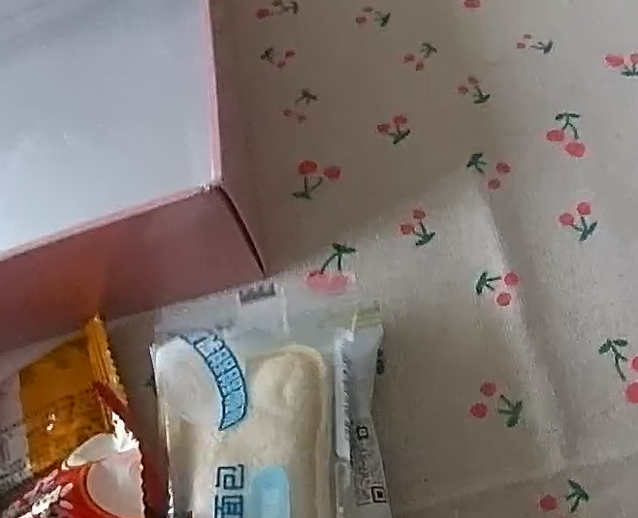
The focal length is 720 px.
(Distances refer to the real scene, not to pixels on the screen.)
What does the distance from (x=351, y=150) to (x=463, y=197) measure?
0.04 m

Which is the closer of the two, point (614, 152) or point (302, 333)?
point (302, 333)

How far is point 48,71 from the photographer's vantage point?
0.991 ft

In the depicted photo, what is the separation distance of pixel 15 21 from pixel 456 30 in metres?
0.22

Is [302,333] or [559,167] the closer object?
[302,333]

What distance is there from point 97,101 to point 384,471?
190mm

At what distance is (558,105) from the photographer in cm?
22.7

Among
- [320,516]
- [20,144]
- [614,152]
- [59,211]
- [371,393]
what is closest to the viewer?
[320,516]

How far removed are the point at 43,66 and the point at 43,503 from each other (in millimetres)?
215

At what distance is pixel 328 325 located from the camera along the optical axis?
196 millimetres

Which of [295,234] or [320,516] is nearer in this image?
[320,516]

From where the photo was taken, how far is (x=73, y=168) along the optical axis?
10.41 inches

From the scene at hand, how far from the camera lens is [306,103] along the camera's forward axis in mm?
253

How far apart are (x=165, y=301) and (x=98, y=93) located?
4.45 inches

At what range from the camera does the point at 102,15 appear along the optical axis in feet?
1.02

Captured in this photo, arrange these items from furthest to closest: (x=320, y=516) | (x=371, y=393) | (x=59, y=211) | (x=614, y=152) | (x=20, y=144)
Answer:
1. (x=20, y=144)
2. (x=59, y=211)
3. (x=614, y=152)
4. (x=371, y=393)
5. (x=320, y=516)

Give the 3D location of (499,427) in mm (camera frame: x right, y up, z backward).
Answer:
(46, -42, -177)

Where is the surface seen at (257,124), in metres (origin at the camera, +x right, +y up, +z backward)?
(-0.021, 0.048, -0.253)

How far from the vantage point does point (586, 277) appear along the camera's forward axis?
19.3cm

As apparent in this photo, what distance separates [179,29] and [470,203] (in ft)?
0.50

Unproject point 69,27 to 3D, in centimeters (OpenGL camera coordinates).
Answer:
(-11.4, 11.3, -31.6)

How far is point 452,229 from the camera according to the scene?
0.21 m

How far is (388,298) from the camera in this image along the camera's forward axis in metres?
0.20
